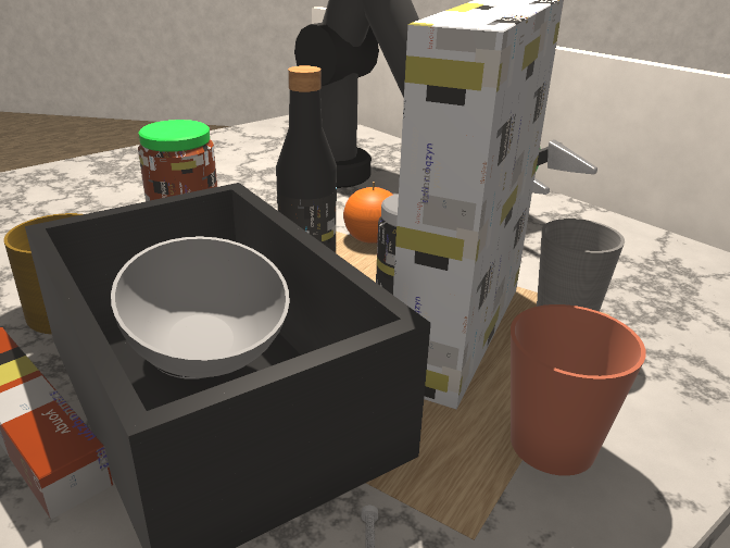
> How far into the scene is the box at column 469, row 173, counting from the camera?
17.2 inches
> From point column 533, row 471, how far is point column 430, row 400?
4.0 inches
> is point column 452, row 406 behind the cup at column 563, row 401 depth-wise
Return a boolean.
true
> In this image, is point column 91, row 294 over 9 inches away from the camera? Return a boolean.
true
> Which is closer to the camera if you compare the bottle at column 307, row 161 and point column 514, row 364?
point column 514, row 364
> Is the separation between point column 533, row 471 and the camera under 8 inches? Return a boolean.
false
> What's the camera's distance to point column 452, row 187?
17.6 inches
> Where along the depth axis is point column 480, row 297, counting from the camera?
20.4 inches
